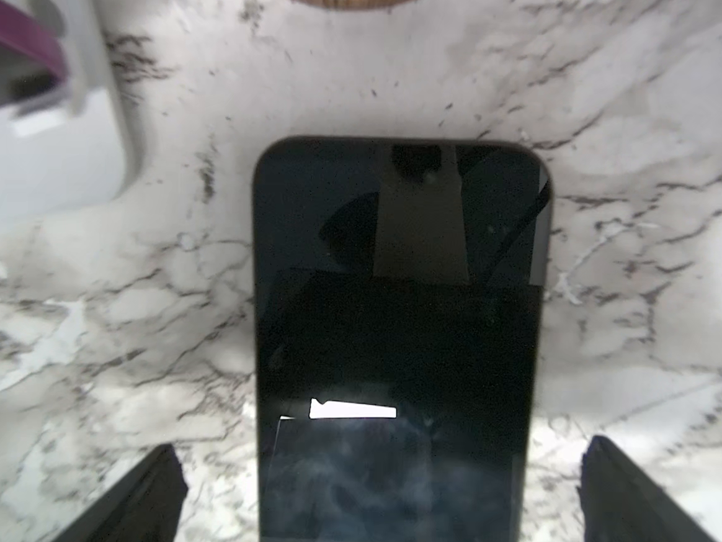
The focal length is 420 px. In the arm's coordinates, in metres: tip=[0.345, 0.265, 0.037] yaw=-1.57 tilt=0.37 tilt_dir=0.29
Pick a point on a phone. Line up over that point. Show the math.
Phone: at (402, 244)
Spot straight below the gripper: (368, 430)
Gap right in the picture: about 0.008 m
Gap up in the picture: about 0.046 m
Picture right, in the arm's axes = (cos(yaw), sin(yaw)) = (cos(-1.57), sin(-1.57)) = (0.001, -1.000)
Picture up, in the arm's axes = (-sin(yaw), cos(yaw)) = (1.000, 0.001)
Move = gap right * picture right + gap up * picture up = 0.008 * (0.001, -1.000) + 0.046 * (1.000, 0.001) = (0.046, -0.008) m
Target = tip + move = (0.345, 0.265) + (0.046, -0.008) = (0.391, 0.257) m
Distance to move = sqrt(0.046^2 + (-0.008)^2) = 0.047 m
Already lined up (within 0.02 m)? 0.047 >= 0.02, so no
